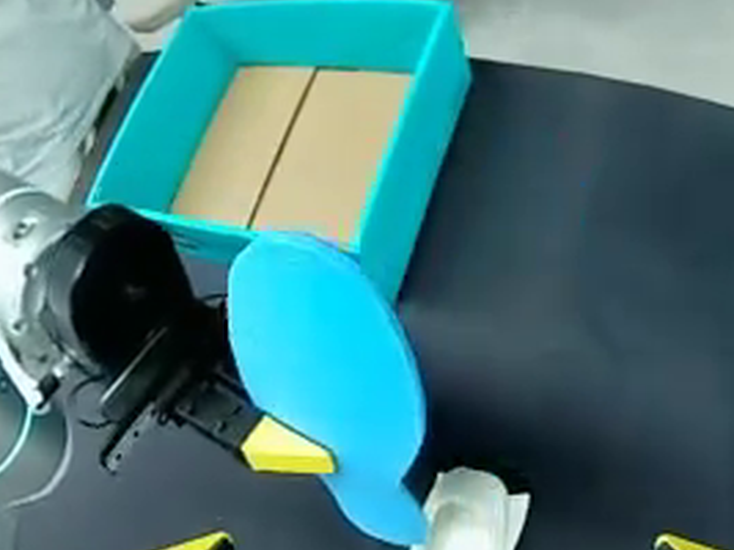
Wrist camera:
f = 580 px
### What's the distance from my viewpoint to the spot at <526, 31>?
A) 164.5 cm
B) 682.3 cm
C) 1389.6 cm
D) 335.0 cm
A

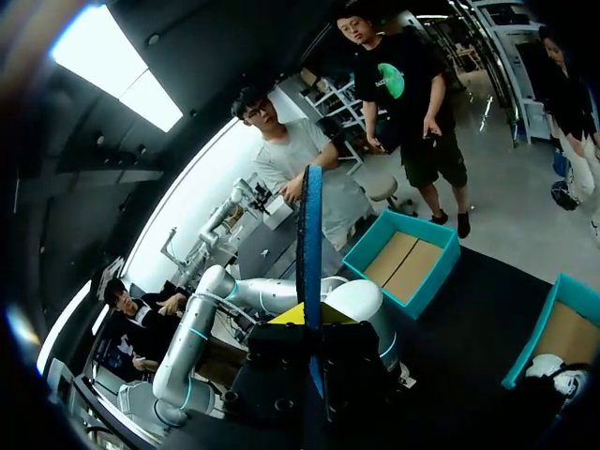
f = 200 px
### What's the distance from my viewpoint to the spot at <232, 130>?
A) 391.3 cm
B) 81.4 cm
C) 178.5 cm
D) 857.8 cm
A

